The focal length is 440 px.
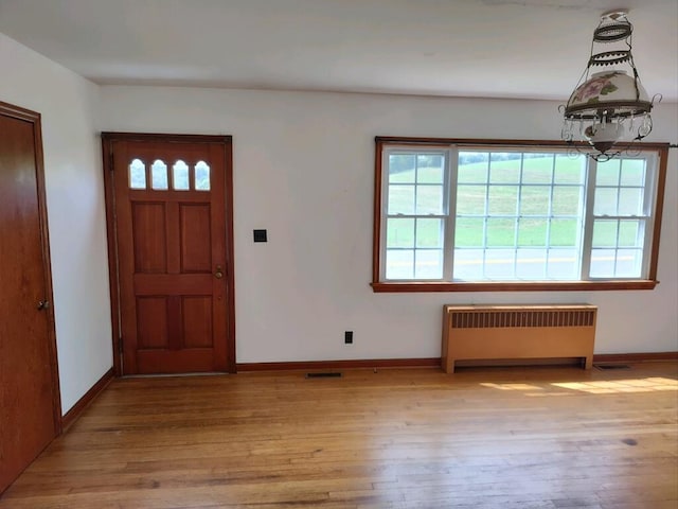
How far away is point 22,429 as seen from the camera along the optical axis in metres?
2.41

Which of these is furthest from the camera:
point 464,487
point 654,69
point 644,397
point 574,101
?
point 644,397

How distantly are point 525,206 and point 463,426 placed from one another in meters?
2.02

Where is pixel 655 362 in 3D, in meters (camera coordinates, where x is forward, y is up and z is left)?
(4.14, -1.02, -2.99)

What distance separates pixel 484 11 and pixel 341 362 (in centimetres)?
290

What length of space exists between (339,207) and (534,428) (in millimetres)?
2180

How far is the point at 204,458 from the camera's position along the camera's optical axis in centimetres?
256

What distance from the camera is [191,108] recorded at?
3473mm

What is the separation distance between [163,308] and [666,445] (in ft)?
12.2

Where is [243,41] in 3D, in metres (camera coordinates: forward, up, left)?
(2.36, 1.15, 0.52)

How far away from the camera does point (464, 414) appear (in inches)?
123

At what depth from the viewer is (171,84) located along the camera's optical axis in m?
3.35

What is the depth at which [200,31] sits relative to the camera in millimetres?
2217

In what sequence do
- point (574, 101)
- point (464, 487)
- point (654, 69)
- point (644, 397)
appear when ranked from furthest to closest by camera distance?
point (644, 397) → point (654, 69) → point (464, 487) → point (574, 101)

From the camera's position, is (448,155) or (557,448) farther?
(448,155)

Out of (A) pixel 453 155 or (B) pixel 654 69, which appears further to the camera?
(A) pixel 453 155

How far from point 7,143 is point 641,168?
15.6 feet

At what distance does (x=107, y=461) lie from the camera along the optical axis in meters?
2.52

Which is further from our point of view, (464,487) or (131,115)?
(131,115)

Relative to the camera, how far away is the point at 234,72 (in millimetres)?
3004

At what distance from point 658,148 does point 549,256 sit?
4.28ft

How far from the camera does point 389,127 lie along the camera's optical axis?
3.64 meters

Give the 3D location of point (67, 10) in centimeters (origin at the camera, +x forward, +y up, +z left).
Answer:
(197, 110, 122)
